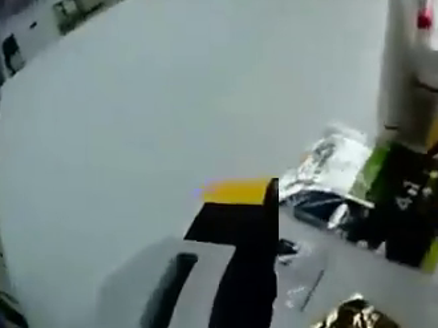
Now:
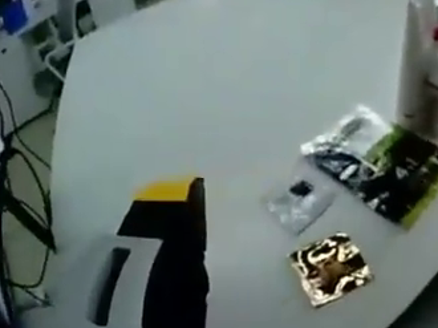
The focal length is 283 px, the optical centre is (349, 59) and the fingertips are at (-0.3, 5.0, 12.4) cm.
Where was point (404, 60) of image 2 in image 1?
[385, 58]
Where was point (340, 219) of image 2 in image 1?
[346, 279]
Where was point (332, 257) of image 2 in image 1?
out of view
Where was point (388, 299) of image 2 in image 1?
out of view
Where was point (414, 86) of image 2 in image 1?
[399, 90]
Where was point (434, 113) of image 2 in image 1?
[427, 119]
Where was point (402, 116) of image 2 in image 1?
[384, 128]
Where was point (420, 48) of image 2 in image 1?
[406, 41]
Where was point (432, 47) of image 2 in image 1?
[417, 37]
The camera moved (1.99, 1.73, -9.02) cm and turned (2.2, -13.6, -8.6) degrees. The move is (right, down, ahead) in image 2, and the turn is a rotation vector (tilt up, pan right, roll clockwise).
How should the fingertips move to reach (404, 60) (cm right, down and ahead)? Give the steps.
Same point in image 1: (385, 58)
Lens distortion: small
Corrected for the turn = (385, 58) rotated by (-2.2, 13.6, 8.6) degrees = (455, 80)
Disparity in x = 455 - 404 = 51 px
Pixels from centre = 455 - 349 = 106 px
Depth = (focal length × move right - pixels from centre × move ahead) / disparity = (283 × 1.99 - 106 × (-9.02)) / 51 = (563.17 - (-956.12)) / 51 = 1519.29 / 51 = 29.8 cm
Right of the camera = (x - centre x) × depth / focal length = (404 - 349) × 29.8 / 283 = 5.8 cm
Down from the camera = (y - centre y) × depth / focal length = (60 - 59) × 29.8 / 283 = 0.1 cm
From the fingertips = (right, down, depth) - fingertips = (5.8, 0.1, 29.8) - (-0.3, 5.0, 12.4) = (6.1, -4.9, 17.4) cm
Between the fingers? no
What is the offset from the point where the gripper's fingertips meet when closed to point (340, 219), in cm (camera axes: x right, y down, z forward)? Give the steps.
Same point in image 1: (346, 279)
Lens distortion: too large to triangulate
Estimated depth ≈ 25.2 cm
Right of the camera ≈ -0.9 cm
Down from the camera ≈ 16.2 cm
From the fingertips = (right, down, depth) - fingertips = (-0.9, 16.2, 25.2) - (-0.3, 5.0, 12.4) = (-0.6, 11.2, 12.8) cm
Between the fingers? no
